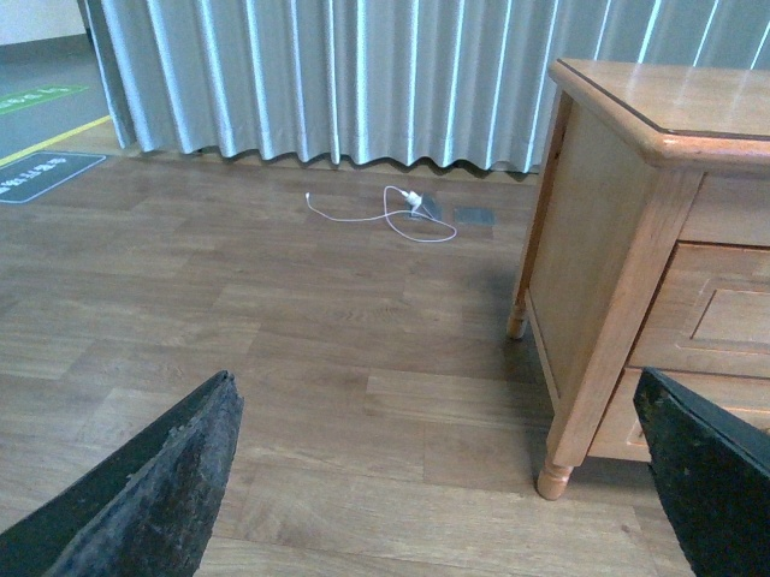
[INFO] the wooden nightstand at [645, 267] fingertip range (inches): 16.3
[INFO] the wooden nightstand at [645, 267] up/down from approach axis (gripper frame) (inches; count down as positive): 5.1
